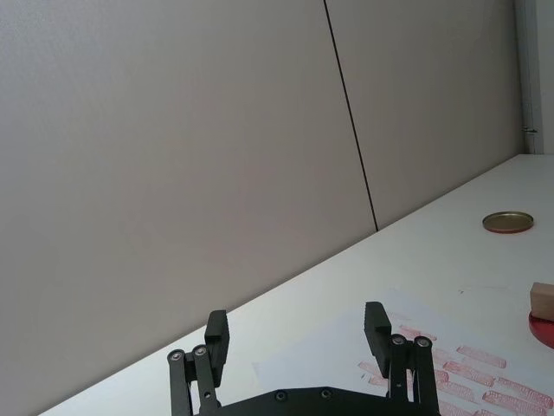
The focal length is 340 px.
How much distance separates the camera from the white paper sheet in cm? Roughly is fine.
29 cm
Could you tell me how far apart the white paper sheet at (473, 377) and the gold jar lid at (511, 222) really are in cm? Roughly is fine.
31 cm
